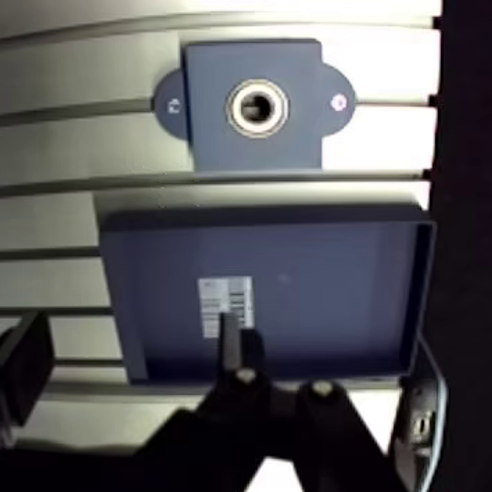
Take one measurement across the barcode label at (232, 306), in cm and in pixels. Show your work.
Actual span ≈ 3.6 cm
Opposite edges: (201, 308), (252, 305)
Span in pixels = √((252 - 201)² + (308 - 305)²) = 51 px
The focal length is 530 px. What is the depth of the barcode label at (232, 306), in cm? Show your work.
Distance = focal length · actual span / span in pixels = 530 · 3.6 / 51 = 37.4 cm
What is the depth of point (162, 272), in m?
0.359
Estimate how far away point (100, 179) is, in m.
0.336
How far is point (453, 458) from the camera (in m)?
1.852
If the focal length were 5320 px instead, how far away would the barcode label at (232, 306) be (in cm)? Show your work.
Distance = focal length · actual span / span in pixels = 5320 · 3.6 / 51 = 375.5 cm
